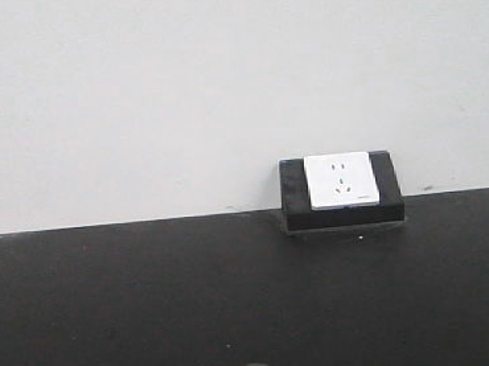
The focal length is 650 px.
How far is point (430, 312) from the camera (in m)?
0.60
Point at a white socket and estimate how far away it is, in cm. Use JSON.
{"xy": [341, 181], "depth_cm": 81.4}
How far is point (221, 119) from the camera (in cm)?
83.6
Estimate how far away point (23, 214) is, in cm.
87.2
